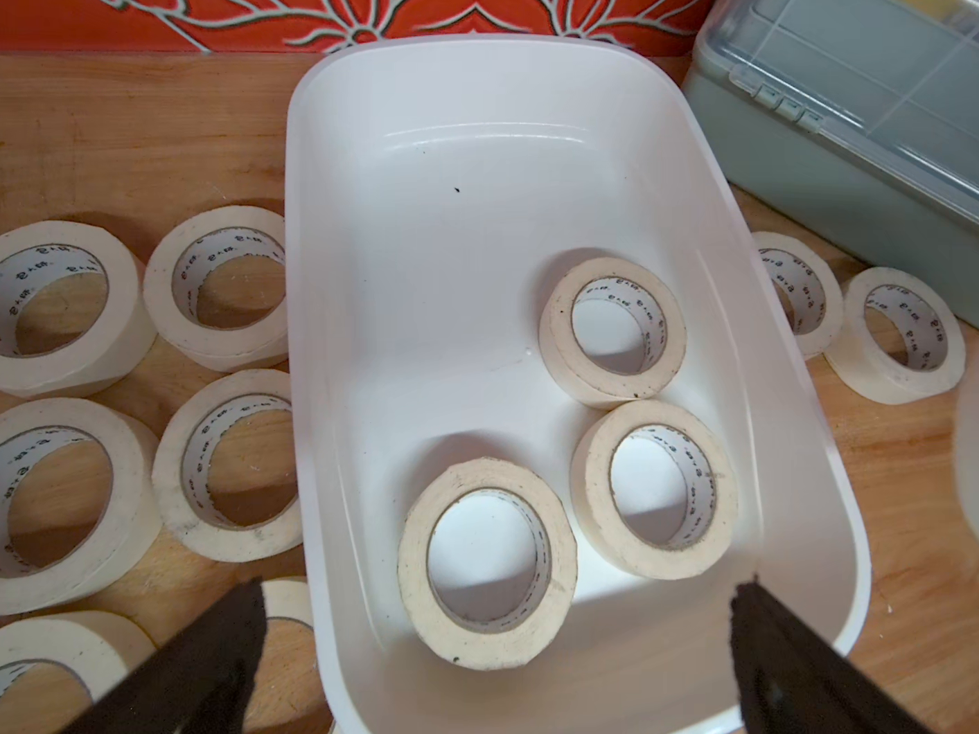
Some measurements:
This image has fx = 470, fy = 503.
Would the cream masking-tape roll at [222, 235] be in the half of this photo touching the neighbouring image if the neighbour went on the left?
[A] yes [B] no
[A] yes

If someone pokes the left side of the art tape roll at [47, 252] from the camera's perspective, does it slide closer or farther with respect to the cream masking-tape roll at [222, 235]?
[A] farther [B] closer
[B] closer

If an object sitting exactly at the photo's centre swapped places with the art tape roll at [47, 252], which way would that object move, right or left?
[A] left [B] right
[A] left

